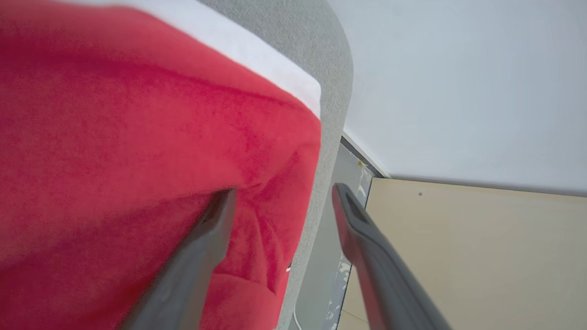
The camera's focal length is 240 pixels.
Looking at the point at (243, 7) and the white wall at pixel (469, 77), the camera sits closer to the point at (243, 7).
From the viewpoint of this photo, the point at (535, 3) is 31 cm away.
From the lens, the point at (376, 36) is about 43 cm away.
